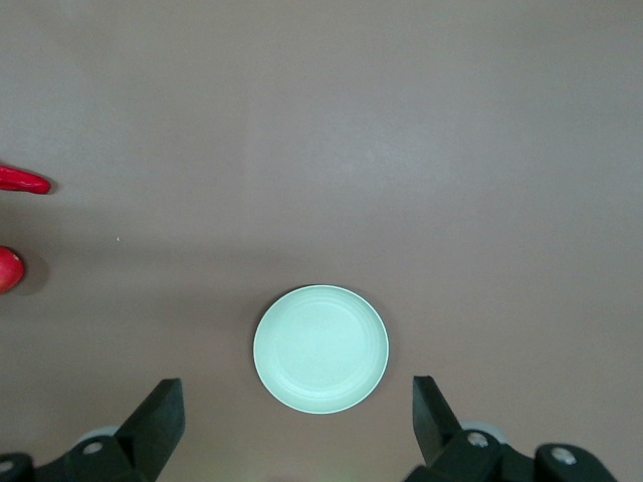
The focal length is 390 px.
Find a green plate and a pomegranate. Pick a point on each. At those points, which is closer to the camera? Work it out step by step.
Green plate: pixel (322, 349), depth ≈ 65.8 cm
Pomegranate: pixel (9, 269), depth ≈ 58.8 cm
Compare the depths: 58.8 < 65.8
Closer to the camera: pomegranate
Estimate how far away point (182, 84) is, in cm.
60.7
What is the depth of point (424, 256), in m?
0.65
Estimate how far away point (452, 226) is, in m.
0.64
